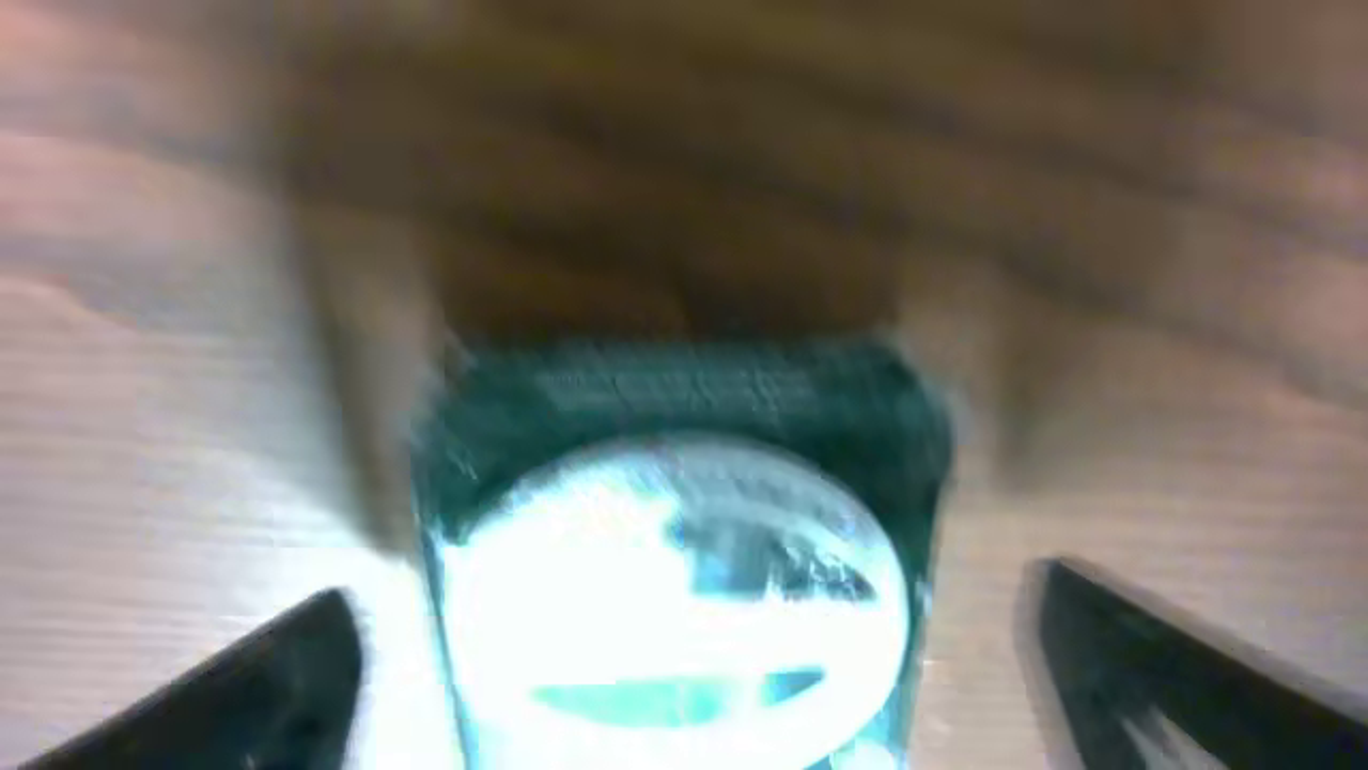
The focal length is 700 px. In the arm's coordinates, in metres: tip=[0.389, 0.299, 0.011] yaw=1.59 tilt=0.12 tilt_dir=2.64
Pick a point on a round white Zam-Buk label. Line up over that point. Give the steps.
Round white Zam-Buk label: pixel (676, 597)
Where the gripper would land: (676, 636)
Gap right in the image ≈ -0.001 m
Gap up in the image ≈ 0.014 m
Image right, in the arm's axes = (cos(yaw), sin(yaw)) = (cos(1.59), sin(1.59)) = (-0.019, 1.000)
Image up, in the arm's axes = (-sin(yaw), cos(yaw)) = (-1.000, -0.019)
Move = gap right × image right + gap up × image up = -0.001 × (-0.019, 1.000) + 0.014 × (-1.000, -0.019) = (-0.014, -0.001) m
Goal = tip + move = (0.389, 0.299) + (-0.014, -0.001) = (0.375, 0.298) m
Length of the move = √((-0.014)² + (-0.001)²) = 0.014 m
Lined up before moving (within 0.02 m)? 0.014 < 0.02, so yes
